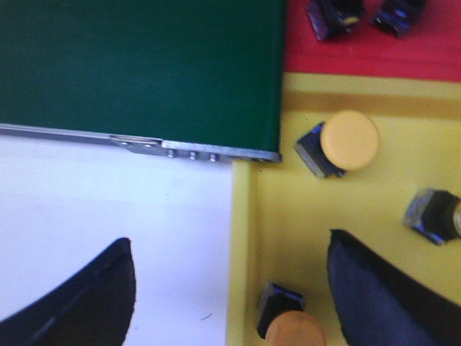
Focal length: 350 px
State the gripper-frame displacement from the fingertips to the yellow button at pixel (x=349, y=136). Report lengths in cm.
right by 7.4, up by 0.8, forward by 12.2

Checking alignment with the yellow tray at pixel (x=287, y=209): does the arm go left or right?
right

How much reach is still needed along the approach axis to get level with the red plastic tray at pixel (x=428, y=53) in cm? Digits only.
23.3

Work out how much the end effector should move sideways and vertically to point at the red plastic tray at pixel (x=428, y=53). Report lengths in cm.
right by 17.1, up by 5.2

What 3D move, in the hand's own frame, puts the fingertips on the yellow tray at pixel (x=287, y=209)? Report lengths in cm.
right by 4.5, down by 6.9, forward by 16.9

